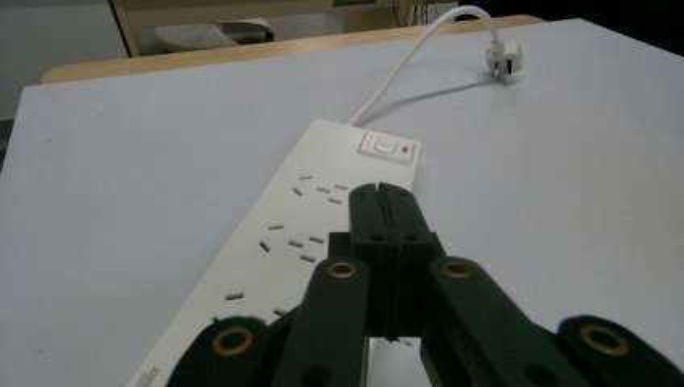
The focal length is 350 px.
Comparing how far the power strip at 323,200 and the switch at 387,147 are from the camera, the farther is the switch.
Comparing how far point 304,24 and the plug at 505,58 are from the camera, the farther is point 304,24.
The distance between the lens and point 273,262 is 17.3 centimetres.
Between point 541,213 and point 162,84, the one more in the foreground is point 541,213.
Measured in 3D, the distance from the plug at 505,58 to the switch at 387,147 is 23.1 centimetres.
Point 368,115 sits 33.1 centimetres from the camera.
